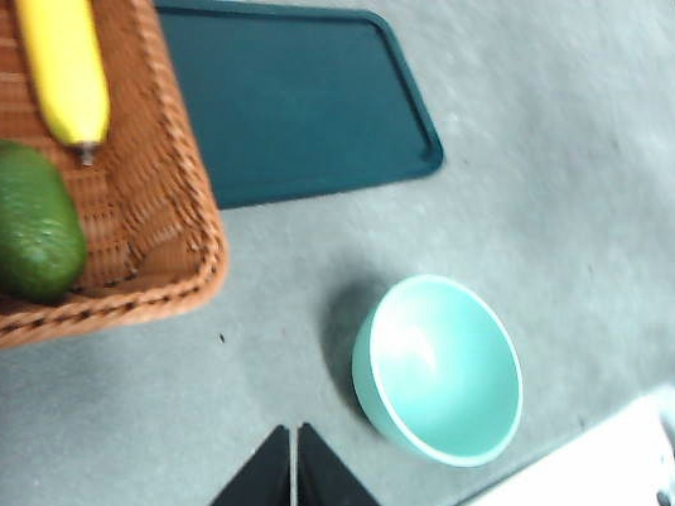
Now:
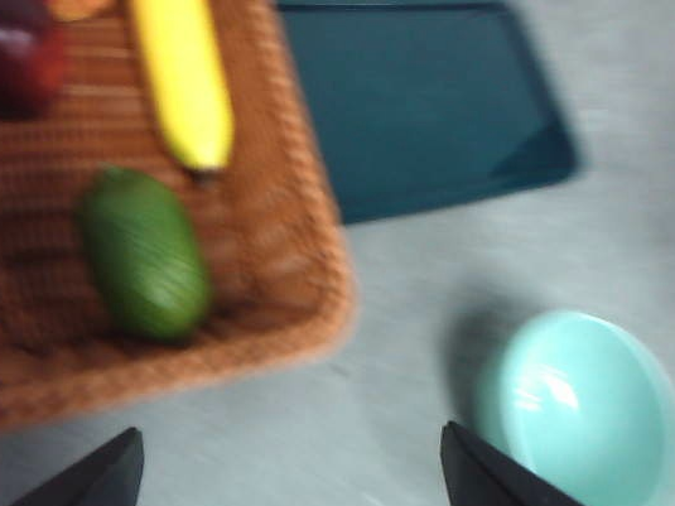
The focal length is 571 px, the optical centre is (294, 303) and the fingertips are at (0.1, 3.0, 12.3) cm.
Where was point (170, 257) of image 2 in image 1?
[45, 217]
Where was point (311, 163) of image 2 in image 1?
[188, 139]
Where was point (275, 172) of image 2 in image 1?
[155, 148]
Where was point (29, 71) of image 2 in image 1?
out of view
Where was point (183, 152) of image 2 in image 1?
[63, 130]
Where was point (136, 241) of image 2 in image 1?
[10, 201]
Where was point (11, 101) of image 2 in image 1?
out of view
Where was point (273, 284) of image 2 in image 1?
[152, 252]
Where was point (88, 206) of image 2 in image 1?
out of view
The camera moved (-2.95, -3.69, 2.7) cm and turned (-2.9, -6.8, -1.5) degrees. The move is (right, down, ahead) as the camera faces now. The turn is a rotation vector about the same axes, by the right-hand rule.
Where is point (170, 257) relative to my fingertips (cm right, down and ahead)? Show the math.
In image 1: (45, 217)
Lens distortion: small
Without the rotation = (45, 217) rotated by (2.9, 6.8, 1.5) degrees = (123, 186)
Disparity in y = 186 - 257 = -71 px
Pixels from centre = 186 - 303 = -117 px
Depth = (focal length * move down - pixels from centre * move ahead) / disparity = (571 * (-3.69) - (-117) * 2.7) / (-71) = (-2106.99 - (-315.9)) / (-71) = -1791.09 / (-71) = 25.2 cm
Right of the camera = (x - centre x) * depth / focal length = (170 - 294) * 25.2 / 571 = -5.5 cm
Down from the camera = (y - centre y) * depth / focal length = (257 - 303) * 25.2 / 571 = -2.0 cm
Offset = (right, down, depth) - fingertips = (-5.5, -2.0, 25.2) - (0.1, 3.0, 12.3) = (-5.6, -5.0, 12.9) cm
If I closed now, would that point be between the fingertips? no
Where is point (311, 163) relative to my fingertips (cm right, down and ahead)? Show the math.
In image 1: (188, 139)
Lens distortion: small
Without the rotation = (188, 139) rotated by (2.9, 6.8, 1.5) degrees = (260, 108)
Disparity in y = 108 - 163 = -55 px
Pixels from centre = 108 - 303 = -195 px
Depth = (focal length * move down - pixels from centre * move ahead) / disparity = (571 * (-3.69) - (-195) * 2.7) / (-55) = (-2106.99 - (-526.5)) / (-55) = -1580.49 / (-55) = 28.7 cm
Right of the camera = (x - centre x) * depth / focal length = (311 - 294) * 28.7 / 571 = 0.9 cm
Down from the camera = (y - centre y) * depth / focal length = (163 - 303) * 28.7 / 571 = -7.0 cm
Offset = (right, down, depth) - fingertips = (0.9, -7.0, 28.7) - (0.1, 3.0, 12.3) = (0.8, -10.0, 16.4) cm
If I closed now, would that point be between the fingertips? no
